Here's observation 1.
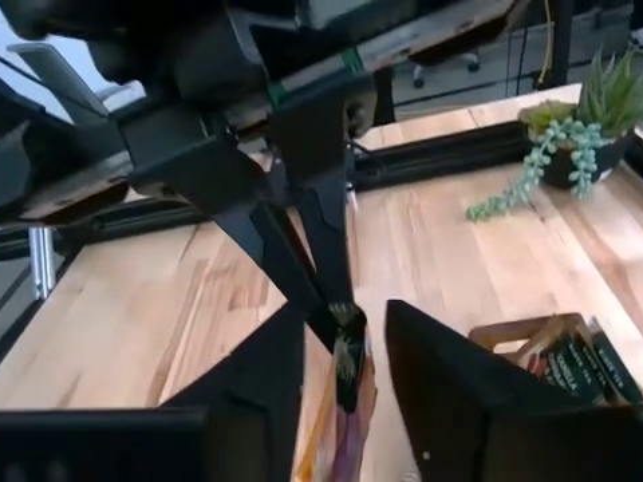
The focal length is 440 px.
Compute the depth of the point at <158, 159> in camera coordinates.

Its depth is about 4.8 in.

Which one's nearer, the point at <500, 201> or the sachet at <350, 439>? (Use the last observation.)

The sachet at <350, 439>.

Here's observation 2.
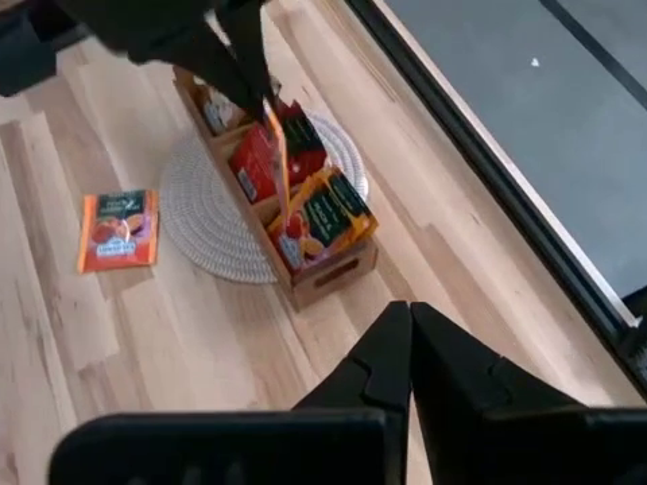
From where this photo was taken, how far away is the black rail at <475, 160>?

Maybe 16.9 in.

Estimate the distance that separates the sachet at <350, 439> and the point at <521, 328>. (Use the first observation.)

roughly 8.3 in

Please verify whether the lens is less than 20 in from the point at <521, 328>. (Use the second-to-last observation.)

yes

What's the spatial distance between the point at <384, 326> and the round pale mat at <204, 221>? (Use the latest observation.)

13.8 in

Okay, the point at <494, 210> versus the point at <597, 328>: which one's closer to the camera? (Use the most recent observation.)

It looks like the point at <597, 328> is nearer.

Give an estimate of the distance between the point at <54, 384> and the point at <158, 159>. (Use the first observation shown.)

Straight line: 16.7 in.

